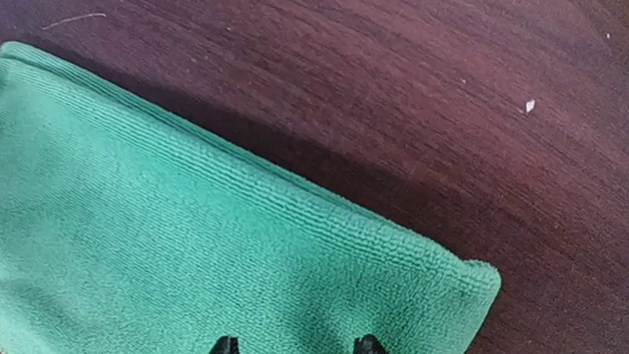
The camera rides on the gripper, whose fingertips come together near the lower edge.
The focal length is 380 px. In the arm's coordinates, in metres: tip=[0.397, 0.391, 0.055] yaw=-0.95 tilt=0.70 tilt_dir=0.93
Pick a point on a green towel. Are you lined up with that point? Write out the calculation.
Green towel: pixel (111, 238)
Going straight down, the gripper lands at: (309, 340)
Error right in the picture ~ -0.075 m
Error up in the picture ~ 0.030 m
Picture right, in the arm's axes = (cos(yaw), sin(yaw)) = (cos(-0.95), sin(-0.95)) = (0.582, -0.813)
Picture up, in the arm's axes = (-sin(yaw), cos(yaw)) = (0.813, 0.582)
Move = error right * picture right + error up * picture up = -0.075 * (0.582, -0.813) + 0.030 * (0.813, 0.582) = (-0.019, 0.078) m
Goal = tip + move = (0.397, 0.391) + (-0.019, 0.078) = (0.378, 0.469) m
Length of the move = sqrt((-0.019)**2 + 0.078**2) = 0.080 m
Lined up (within 0.02 m)? 0.080 >= 0.02, so no
